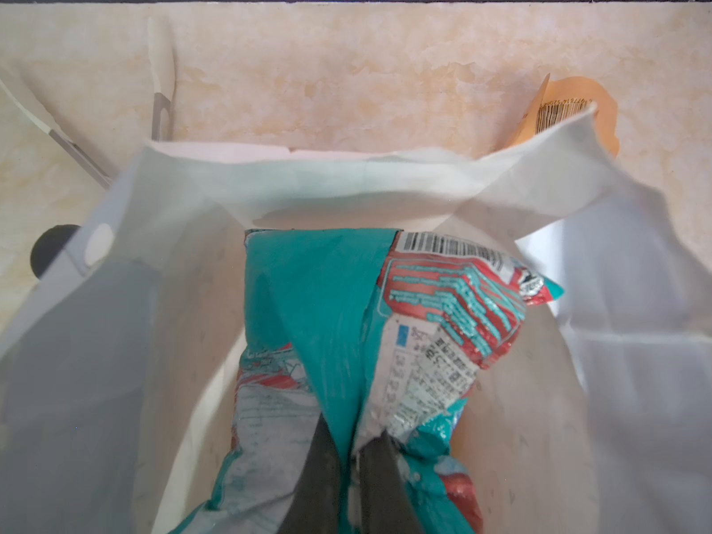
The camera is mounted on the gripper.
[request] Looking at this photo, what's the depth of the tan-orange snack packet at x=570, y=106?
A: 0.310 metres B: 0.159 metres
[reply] A
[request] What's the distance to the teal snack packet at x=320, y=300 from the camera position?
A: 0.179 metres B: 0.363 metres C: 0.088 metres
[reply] C
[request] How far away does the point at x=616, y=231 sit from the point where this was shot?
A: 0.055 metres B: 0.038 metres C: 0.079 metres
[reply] C
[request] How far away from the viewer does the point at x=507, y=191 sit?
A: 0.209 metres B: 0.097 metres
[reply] B
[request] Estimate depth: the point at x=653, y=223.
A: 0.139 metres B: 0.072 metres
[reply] B
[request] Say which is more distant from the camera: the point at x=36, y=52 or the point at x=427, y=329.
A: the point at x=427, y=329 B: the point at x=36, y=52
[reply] B
